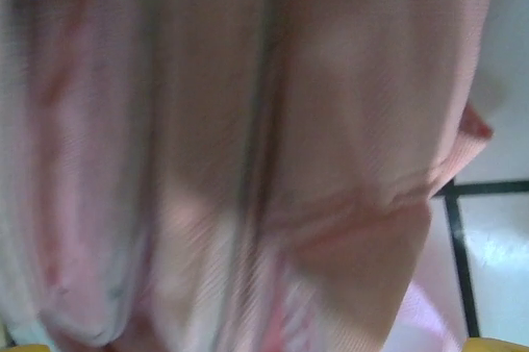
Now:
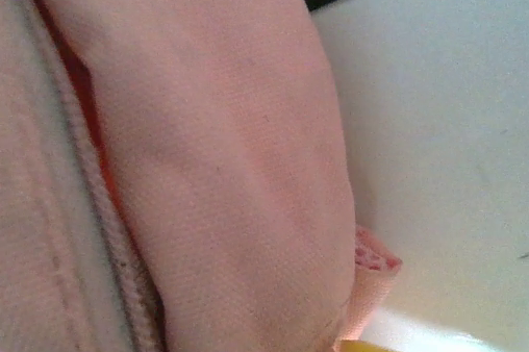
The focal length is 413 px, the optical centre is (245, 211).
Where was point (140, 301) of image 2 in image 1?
moved
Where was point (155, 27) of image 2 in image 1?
out of view
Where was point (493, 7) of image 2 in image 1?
out of view
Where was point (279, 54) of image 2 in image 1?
out of view
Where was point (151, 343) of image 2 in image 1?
moved
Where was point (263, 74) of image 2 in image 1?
out of view
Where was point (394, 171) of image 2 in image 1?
out of view
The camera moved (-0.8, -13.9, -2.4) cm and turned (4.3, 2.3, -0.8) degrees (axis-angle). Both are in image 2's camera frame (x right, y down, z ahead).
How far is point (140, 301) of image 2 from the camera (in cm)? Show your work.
Same point in image 1: it moved, so can't triangulate
Depth by eye ≈ 6.6 cm
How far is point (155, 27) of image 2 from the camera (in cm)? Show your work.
Same point in image 1: out of view, so can't triangulate
Depth by eye ≈ 6.7 cm
